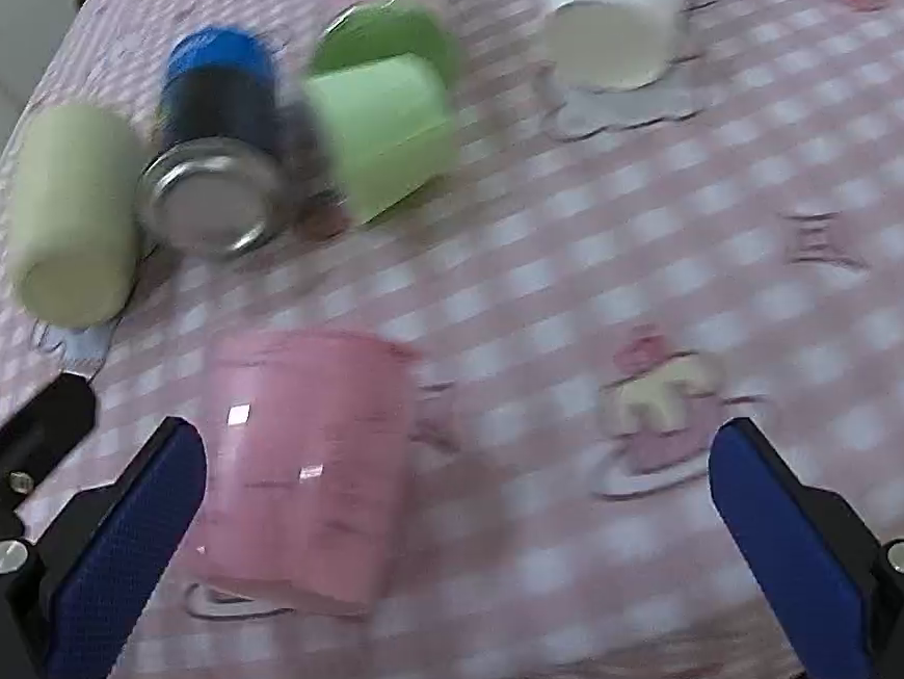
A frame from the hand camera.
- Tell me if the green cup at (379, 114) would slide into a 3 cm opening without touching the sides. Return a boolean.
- false
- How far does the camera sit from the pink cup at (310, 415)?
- about 14.8 cm
